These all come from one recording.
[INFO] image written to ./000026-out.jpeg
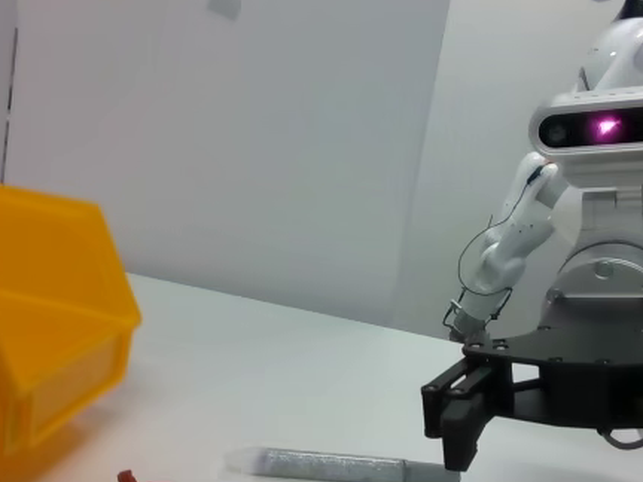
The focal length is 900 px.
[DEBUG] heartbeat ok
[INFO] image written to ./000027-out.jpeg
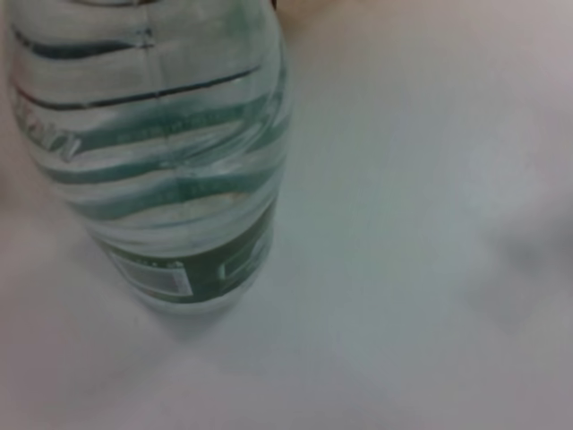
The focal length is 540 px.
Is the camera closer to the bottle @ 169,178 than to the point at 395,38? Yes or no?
yes
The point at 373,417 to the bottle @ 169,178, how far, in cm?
13.8 cm
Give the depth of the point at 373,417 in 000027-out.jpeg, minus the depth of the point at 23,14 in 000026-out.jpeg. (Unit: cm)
-66.5 cm
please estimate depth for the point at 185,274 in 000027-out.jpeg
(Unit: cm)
15.3 cm
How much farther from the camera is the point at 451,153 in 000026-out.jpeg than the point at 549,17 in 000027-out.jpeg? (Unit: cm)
229.6 cm
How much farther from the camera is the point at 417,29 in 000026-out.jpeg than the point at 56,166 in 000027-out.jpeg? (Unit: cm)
71.7 cm
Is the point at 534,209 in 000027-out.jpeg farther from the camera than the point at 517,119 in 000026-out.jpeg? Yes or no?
no
